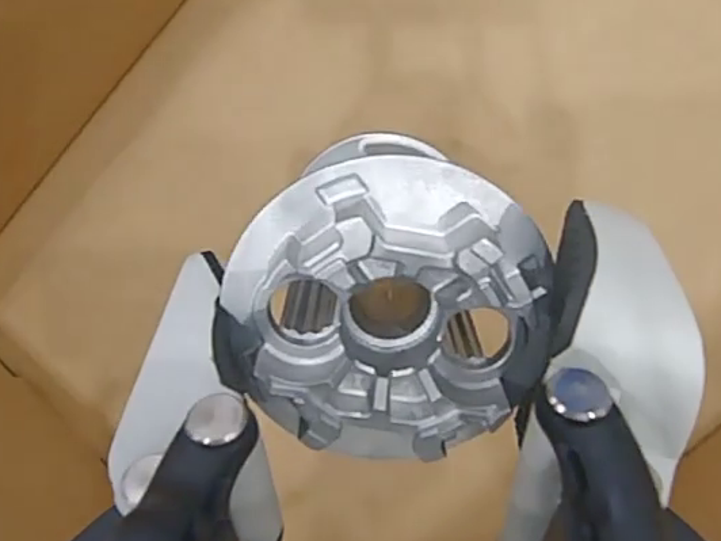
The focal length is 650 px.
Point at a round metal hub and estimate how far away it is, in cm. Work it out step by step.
Position in the image: (380, 335)
Opposite edges: (293, 432), (486, 181)
Size in pixels = √((486 - 293)² + (432 - 181)²) = 317 px
Actual size ≈ 5.4 cm
Depth = focal length · actual size / size in pixels = 650 · 5.4 / 317 = 11.1 cm
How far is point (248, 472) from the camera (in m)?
0.09
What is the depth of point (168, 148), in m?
0.20
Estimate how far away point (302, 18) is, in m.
0.19
